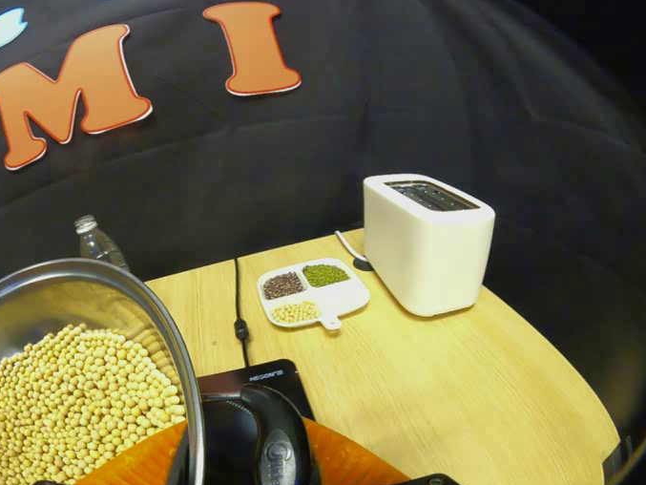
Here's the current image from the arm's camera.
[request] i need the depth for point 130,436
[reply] Approximately 0.110 meters.
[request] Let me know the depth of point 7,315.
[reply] The camera is 0.133 meters from point 7,315.
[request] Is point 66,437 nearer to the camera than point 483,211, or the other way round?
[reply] Point 66,437.
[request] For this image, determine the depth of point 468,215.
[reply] Estimated at 0.326 meters.
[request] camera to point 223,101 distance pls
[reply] Around 0.539 meters.
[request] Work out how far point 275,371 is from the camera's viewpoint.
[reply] About 0.275 meters from the camera.
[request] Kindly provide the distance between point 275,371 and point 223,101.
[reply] I'd say 0.562 meters.
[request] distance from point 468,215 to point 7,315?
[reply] Straight line: 0.467 meters.
